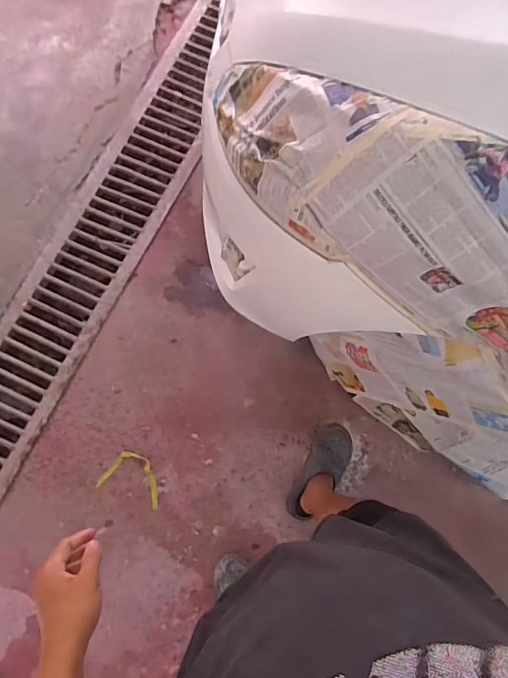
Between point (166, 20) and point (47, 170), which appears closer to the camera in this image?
point (47, 170)

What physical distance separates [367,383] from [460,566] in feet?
2.563

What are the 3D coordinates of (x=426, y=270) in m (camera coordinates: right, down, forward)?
(0.261, -0.102, 0.727)

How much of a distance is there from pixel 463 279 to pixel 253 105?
17.39 inches

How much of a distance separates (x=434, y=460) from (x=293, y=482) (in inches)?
17.54

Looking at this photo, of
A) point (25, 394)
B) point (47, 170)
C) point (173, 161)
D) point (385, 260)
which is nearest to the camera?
point (385, 260)

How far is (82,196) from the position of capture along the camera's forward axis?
1695 millimetres

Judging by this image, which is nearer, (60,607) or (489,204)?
(60,607)

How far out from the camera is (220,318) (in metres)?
1.563

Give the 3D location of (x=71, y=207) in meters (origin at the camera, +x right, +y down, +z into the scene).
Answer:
(-0.640, -0.457, 1.679)

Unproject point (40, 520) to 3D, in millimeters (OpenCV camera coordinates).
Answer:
(-644, 550, 1384)

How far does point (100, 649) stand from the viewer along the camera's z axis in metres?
1.283

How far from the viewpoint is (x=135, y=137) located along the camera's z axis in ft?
5.907

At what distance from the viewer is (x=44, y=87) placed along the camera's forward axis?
5.968 ft

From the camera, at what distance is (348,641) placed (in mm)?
321

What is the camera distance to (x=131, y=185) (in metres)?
1.798

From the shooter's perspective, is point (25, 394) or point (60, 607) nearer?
point (60, 607)

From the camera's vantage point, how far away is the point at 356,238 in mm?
744

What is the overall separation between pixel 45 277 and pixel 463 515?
5.157ft

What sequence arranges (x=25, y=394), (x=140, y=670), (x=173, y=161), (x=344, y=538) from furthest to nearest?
1. (x=173, y=161)
2. (x=25, y=394)
3. (x=140, y=670)
4. (x=344, y=538)

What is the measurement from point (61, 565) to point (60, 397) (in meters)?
0.981

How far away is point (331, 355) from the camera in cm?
134.3

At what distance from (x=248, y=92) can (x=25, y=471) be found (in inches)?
48.26
